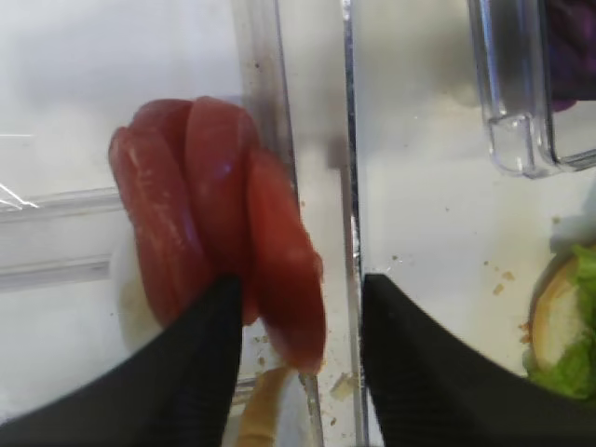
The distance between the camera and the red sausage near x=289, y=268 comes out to 0.11 metres.
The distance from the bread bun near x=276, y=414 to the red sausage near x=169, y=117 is 0.10 metres.
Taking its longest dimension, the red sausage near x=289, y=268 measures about 0.06 metres.
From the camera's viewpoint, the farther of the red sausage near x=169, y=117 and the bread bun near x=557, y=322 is the bread bun.
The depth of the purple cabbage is 0.14 metres.
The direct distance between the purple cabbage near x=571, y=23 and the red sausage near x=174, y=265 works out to 0.14 metres.
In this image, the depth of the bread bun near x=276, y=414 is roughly 0.16 metres.
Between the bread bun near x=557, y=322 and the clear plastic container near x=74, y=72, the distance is 0.22 metres.
